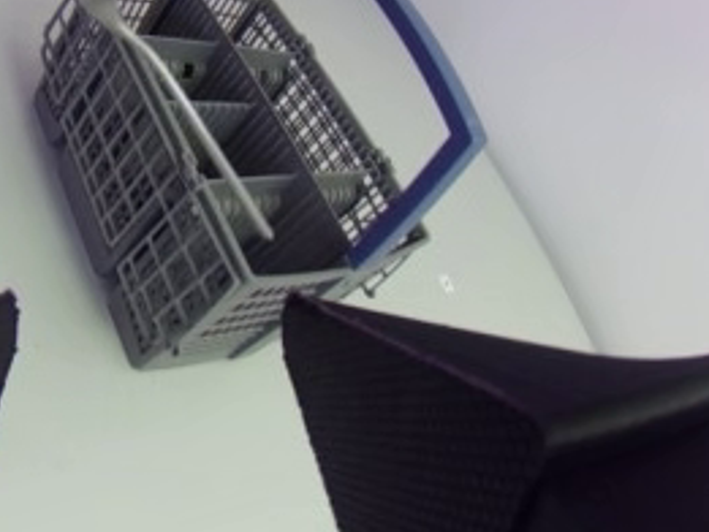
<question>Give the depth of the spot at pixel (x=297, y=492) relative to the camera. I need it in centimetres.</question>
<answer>36.1 cm</answer>
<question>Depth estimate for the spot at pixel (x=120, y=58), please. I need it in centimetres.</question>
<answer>28.4 cm</answer>
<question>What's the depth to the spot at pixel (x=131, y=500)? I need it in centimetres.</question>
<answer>28.8 cm</answer>
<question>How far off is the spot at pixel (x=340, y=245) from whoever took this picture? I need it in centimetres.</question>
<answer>31.4 cm</answer>
